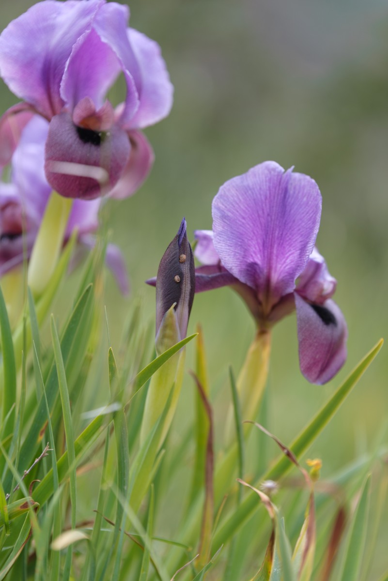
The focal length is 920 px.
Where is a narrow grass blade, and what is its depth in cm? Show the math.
Location: (66, 418)
Endpoints: (52, 314), (75, 526)
Size in pixels = √((75 − 52)² + (526 − 314)²) = 213 px
True size ≈ 7.1 cm
Depth = focal length × true size / size in pixels = 920 × 7.1 / 213 = 30.7 cm
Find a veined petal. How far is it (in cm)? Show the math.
Location: (267, 227)
Endpoints: (261, 299), (271, 161)
Size in pixels = √((271 − 261)² + (299 − 161)²) = 138 px
True size ≈ 5.3 cm
Depth = focal length × true size / size in pixels = 920 × 5.3 / 138 = 35.3 cm
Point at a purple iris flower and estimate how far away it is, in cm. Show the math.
Location: (276, 261)
Endpoints: (236, 177), (330, 377)
Size in pixels = √((330 − 236)² + (377 − 177)²) = 221 px
True size ≈ 8.5 cm
Depth = focal length × true size / size in pixels = 920 × 8.5 / 221 = 35.4 cm
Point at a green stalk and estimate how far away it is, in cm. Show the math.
Location: (48, 243)
Endpoints: (34, 295), (62, 196)
Size in pixels = √((62 − 34)² + (295 − 196)²) = 103 px
True size ≈ 4.5 cm
Depth = focal length × true size / size in pixels = 920 × 4.5 / 103 = 40.2 cm
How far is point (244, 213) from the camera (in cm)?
34.9
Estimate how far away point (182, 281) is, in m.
0.32
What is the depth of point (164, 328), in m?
0.33
